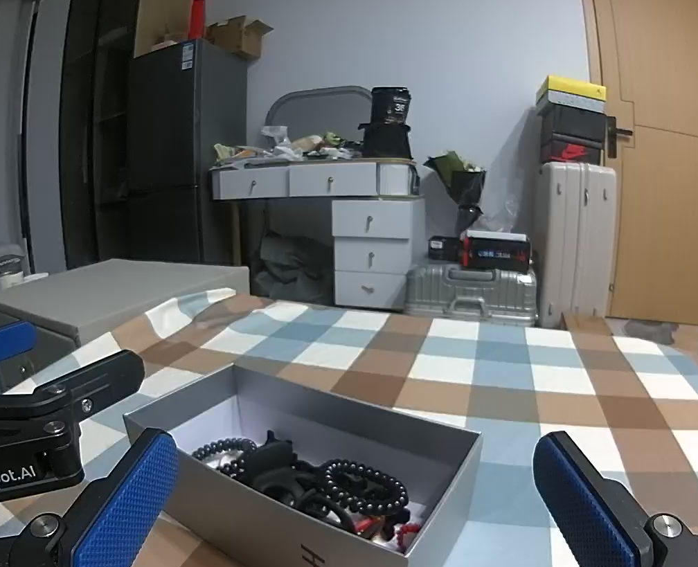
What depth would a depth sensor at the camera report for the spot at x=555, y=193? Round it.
5 ft
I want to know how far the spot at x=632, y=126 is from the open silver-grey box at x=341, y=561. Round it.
8 ft
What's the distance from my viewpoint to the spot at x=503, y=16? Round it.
6 ft
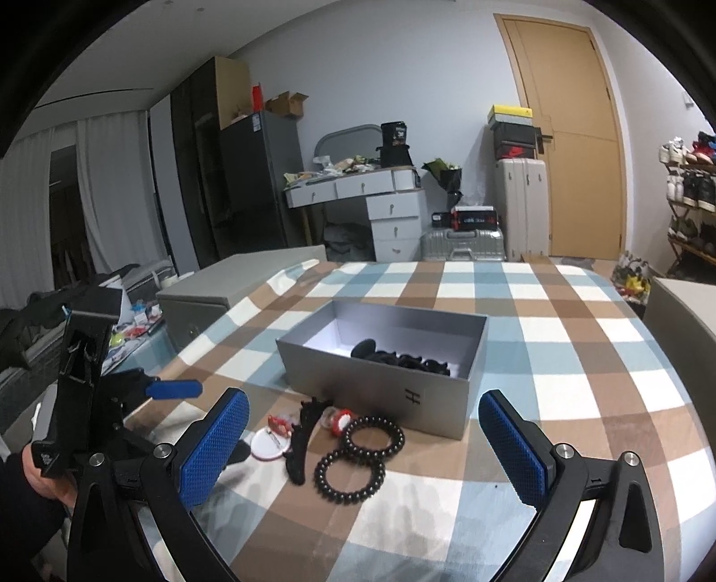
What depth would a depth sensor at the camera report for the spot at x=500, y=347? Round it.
1 ft
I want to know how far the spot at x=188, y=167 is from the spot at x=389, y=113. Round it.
7 ft
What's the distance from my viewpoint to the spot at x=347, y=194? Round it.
6 ft
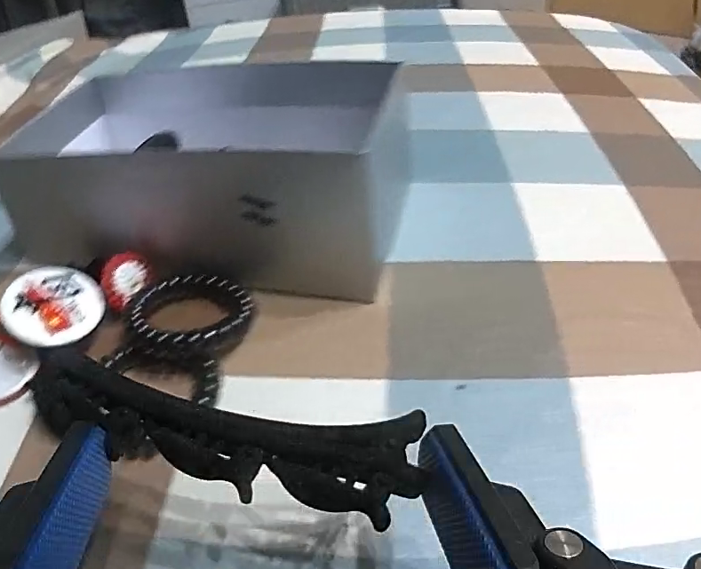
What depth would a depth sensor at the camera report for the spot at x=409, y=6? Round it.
4 ft
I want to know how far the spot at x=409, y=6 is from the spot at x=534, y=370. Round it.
5 ft
